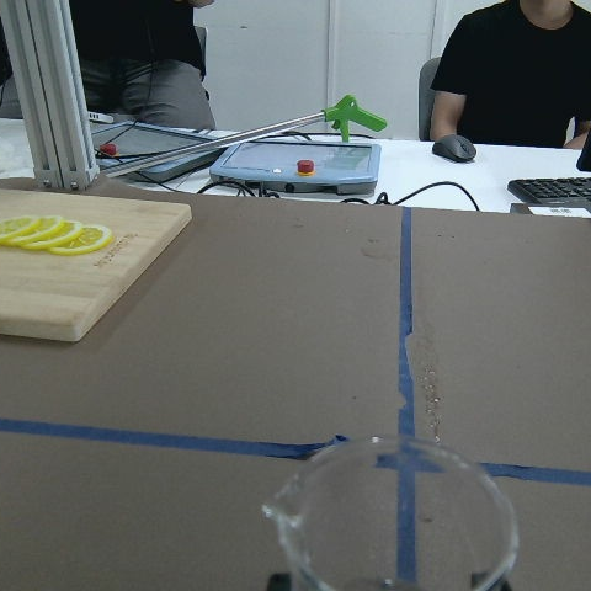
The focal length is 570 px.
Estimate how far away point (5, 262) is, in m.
0.481
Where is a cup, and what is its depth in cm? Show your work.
Pixel: (393, 515)
Edge pixels: (265, 514), (515, 514)
Span in pixels = 515 - 265 = 250 px
True span: about 12.7 cm
Depth = focal length * true span / span in pixels = 570 * 12.7 / 250 = 29.0 cm
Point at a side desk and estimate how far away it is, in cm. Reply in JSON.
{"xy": [502, 163], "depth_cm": 118.0}
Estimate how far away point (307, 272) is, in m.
0.521
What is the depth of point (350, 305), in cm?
47.4
